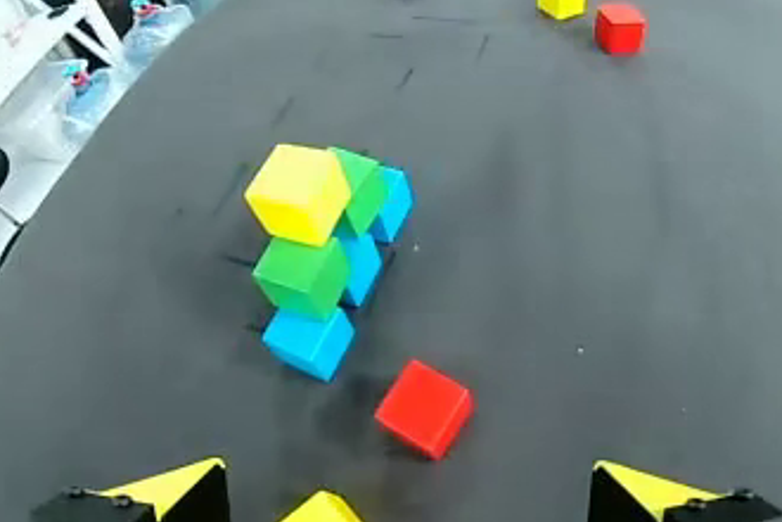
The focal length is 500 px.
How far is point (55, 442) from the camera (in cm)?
25.2
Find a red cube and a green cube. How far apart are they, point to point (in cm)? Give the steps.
Red cube: pixel (422, 406), depth ≈ 20.7 cm
Green cube: pixel (302, 276), depth ≈ 21.1 cm
Difference in the image plane ≈ 7.6 cm
Depth difference = 21.1 - 20.7 = 0.4 cm
Total distance = √(difference in the image plane² + depth difference²) = √(7.6² + 0.4²) = 7.6 cm
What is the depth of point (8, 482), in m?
0.240
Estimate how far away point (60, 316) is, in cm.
29.9
